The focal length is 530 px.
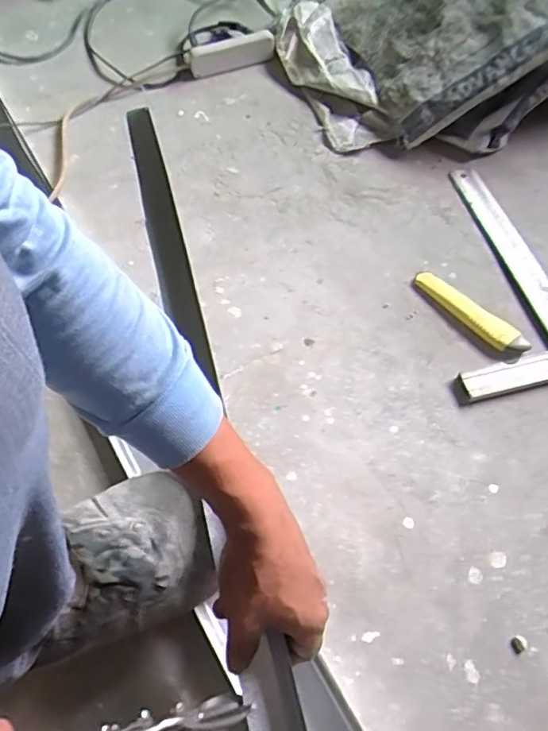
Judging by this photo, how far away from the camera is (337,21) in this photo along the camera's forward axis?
946 millimetres

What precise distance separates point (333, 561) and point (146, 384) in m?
0.295

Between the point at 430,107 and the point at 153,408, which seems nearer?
the point at 153,408

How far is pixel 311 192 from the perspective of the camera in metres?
0.773

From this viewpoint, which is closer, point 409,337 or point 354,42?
point 409,337

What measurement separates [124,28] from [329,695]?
3.649 ft

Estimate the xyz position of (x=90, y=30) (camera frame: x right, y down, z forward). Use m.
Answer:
(-0.339, -0.618, 0.982)

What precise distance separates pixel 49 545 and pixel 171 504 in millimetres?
213

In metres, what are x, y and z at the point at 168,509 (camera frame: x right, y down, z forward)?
(-0.093, 0.128, 0.471)

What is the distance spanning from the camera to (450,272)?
688 mm

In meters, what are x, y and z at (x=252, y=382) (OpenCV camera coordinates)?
(-0.024, 0.020, 0.619)

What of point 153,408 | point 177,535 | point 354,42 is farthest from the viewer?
point 354,42

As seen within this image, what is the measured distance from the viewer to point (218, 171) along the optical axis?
80.2 centimetres

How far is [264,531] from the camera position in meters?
0.355

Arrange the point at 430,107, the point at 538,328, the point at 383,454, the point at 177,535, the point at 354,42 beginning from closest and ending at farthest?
the point at 177,535, the point at 383,454, the point at 538,328, the point at 430,107, the point at 354,42

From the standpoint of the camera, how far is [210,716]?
1.266 ft

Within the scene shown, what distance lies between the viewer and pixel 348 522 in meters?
0.535

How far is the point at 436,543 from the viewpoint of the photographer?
524mm

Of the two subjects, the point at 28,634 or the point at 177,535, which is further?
the point at 177,535

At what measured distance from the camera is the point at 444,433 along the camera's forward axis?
58.1cm

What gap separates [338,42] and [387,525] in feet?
2.678

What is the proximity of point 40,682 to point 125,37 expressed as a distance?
100.5cm

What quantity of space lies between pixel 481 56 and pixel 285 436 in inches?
24.27
